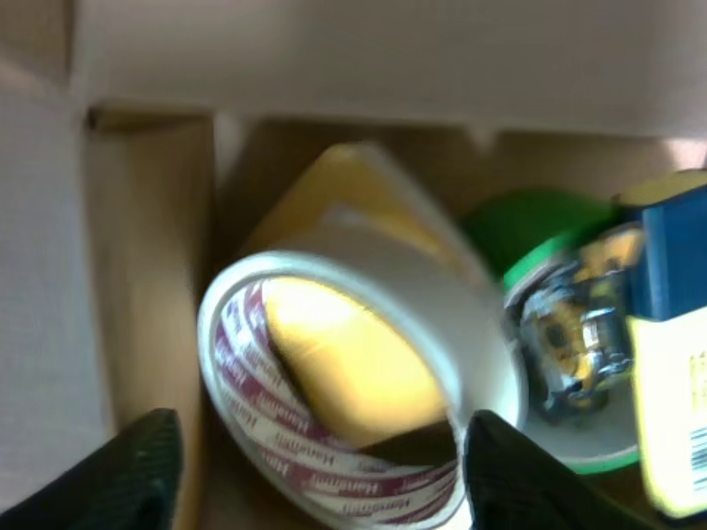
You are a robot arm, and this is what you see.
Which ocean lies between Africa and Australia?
The Indian Ocean
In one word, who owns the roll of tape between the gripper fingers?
Unknown
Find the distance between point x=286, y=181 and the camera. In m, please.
Point x=286, y=181 sits about 0.169 m away.
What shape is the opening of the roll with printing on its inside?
It is round, looking oval from this angle.
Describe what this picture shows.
Two black gripper fingers reach toward a whitish roll of tape lying among other small items, including something green and a blue and yellow pack, in a brown compartment.
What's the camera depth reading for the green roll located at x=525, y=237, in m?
0.145 m, roughly.
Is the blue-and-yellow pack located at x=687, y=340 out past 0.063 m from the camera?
Yes.
